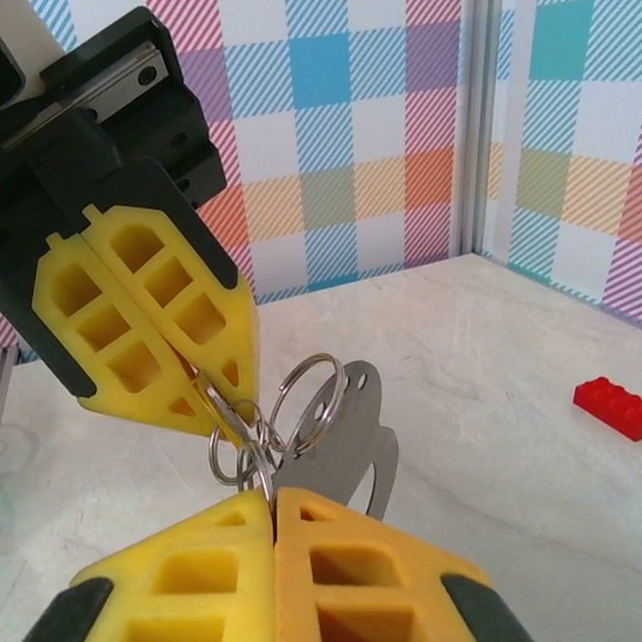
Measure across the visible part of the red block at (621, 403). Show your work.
Actual span ≈ 3.4 cm
Edge pixels: (609, 424), (628, 392)
Apparent span = √((628 − 609)² + (424 − 392)²) = 37 px
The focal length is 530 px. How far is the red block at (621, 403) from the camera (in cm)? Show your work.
Depth = focal length × actual span / apparent span = 530 × 3.4 / 37 = 48.7 cm
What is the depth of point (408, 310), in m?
0.694
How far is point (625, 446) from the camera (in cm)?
43.7
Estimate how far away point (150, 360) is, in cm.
13.4
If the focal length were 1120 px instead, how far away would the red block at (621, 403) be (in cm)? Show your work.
Depth = focal length × actual span / apparent span = 1120 × 3.4 / 37 = 102.9 cm
